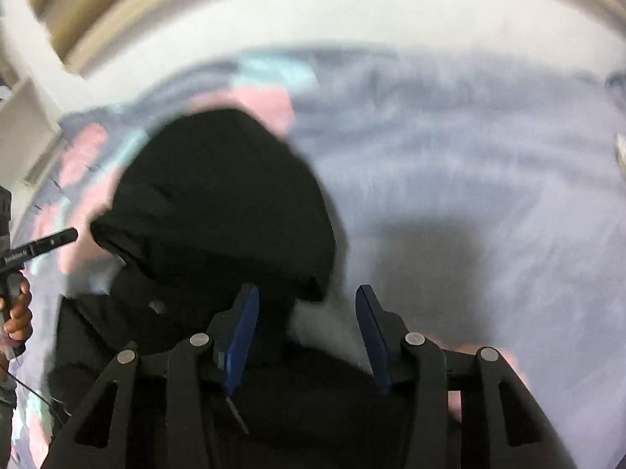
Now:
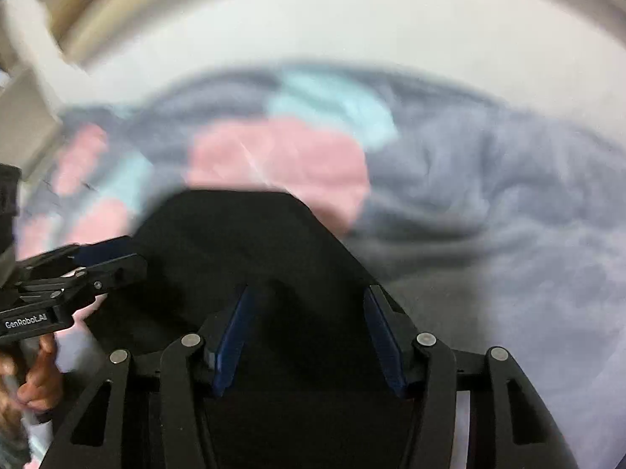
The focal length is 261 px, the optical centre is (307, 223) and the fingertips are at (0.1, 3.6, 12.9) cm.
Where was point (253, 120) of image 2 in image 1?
[221, 93]
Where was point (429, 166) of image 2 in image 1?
[334, 95]
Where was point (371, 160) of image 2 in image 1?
[294, 99]
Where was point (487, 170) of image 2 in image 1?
[376, 88]
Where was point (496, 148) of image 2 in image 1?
[385, 75]
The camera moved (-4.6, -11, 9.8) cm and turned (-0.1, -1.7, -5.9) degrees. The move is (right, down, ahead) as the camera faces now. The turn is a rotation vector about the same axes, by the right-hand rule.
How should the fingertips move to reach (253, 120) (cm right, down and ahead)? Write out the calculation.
Same point in image 1: (221, 93)
Lens distortion: too large to triangulate
Depth by eye ≈ 28.4 cm
Right of the camera ≈ -6.4 cm
Down from the camera ≈ -12.1 cm
Offset = (right, down, depth) - fingertips = (-6.4, -12.1, 28.4) - (0.1, 3.6, 12.9) = (-6.5, -15.7, 15.5) cm
Would closing now pinch that exact spot? no
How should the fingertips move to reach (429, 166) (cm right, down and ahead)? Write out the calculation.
Same point in image 1: (334, 95)
Lens distortion: too large to triangulate
Depth by eye ≈ 20.6 cm
Right of the camera ≈ 10.7 cm
Down from the camera ≈ -5.0 cm
Offset = (right, down, depth) - fingertips = (10.7, -5.0, 20.6) - (0.1, 3.6, 12.9) = (10.6, -8.6, 7.7) cm
Would closing now pinch that exact spot? no
